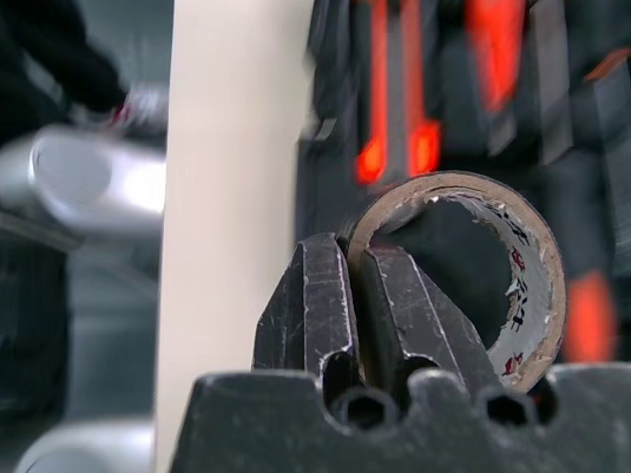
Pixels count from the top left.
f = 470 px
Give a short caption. Gripper holding a tape roll
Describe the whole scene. In the foreground, a scuffed dark gripper pinches the rim of a cardboard tape roll with printing on its inner side. Behind it, out of focus, are black and orange-red tool-like items on the right and a pale strip of surface on the left. Farther left are blurred white and dark shapes over a grey area.
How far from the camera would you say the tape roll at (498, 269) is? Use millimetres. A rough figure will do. 116 millimeters.
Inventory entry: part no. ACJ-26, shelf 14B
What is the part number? ACJ-26
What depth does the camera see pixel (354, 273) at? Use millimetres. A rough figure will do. 88 millimeters.
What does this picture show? A dark, worn gripper holds a nearly empty roll of tape by its edge above a blurred background of black and orange-red items.
